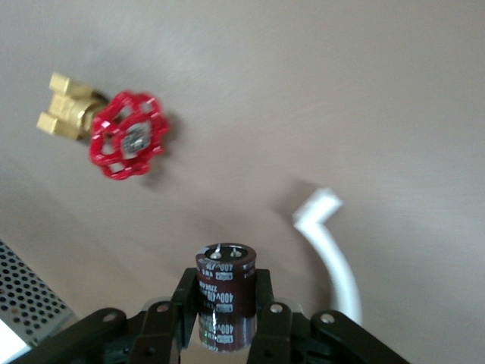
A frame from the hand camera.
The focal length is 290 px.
the on-screen vertical direction for getting the dark electrolytic capacitor seen at x=226, y=268 to the red valve seen at x=125, y=143 is up
To reach the dark electrolytic capacitor seen at x=226, y=268, the red valve seen at x=125, y=143 would have to move horizontally in the image, toward the right.
